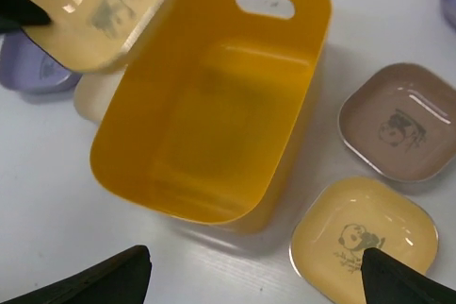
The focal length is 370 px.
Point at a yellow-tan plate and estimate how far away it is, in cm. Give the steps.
Location: (359, 214)
Edge pixels: (327, 295), (401, 196)
Size in pixels = sqrt((401 - 327)**2 + (295 - 196)**2) = 124 px
Physical size ~ 14.3 cm
Depth = focal length * physical size / size in pixels = 370 * 14.3 / 124 = 42.7 cm
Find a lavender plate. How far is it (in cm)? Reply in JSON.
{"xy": [26, 69], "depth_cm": 60.0}
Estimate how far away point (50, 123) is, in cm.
56.3
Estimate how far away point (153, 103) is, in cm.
47.2
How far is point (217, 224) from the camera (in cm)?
35.0
